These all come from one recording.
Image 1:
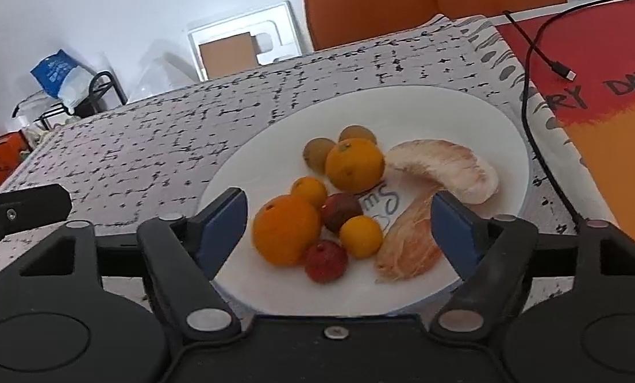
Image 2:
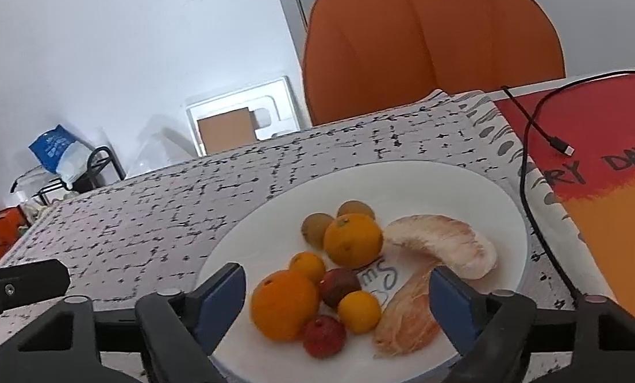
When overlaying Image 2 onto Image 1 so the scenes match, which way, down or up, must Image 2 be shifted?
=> up
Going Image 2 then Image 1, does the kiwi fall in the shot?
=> no
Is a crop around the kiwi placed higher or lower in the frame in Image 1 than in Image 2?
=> higher
